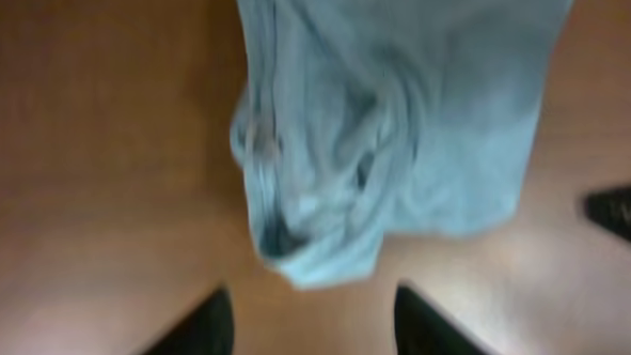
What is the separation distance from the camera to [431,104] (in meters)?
0.196

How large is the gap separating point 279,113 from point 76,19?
14.7 cm

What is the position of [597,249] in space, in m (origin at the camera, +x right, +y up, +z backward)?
(0.255, -0.065, -0.309)

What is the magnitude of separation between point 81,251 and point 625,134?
0.440 m

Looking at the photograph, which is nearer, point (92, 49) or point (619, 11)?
point (92, 49)

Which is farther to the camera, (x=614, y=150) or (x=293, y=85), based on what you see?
(x=614, y=150)

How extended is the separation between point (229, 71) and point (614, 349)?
1.407ft

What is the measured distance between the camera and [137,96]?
226 millimetres

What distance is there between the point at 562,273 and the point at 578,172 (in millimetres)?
90

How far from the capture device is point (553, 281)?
0.306m

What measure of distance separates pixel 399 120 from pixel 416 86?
0.022 meters

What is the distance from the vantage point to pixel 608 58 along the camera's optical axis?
283 mm

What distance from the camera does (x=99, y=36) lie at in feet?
0.714

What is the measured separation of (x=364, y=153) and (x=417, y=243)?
0.401 feet

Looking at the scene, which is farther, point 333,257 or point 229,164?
point 229,164

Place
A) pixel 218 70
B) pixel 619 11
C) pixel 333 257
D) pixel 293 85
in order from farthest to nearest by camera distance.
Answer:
pixel 619 11
pixel 218 70
pixel 333 257
pixel 293 85

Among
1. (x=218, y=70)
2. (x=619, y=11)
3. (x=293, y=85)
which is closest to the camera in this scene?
(x=293, y=85)

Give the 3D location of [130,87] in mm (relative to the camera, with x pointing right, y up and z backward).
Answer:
(-120, 59, -225)

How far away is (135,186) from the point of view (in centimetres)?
23.3

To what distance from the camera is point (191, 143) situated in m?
0.236

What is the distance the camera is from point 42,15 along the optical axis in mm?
211

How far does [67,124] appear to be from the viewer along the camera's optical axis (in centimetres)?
22.1

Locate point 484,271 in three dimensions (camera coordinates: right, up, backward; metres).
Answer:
(0.143, -0.079, -0.292)
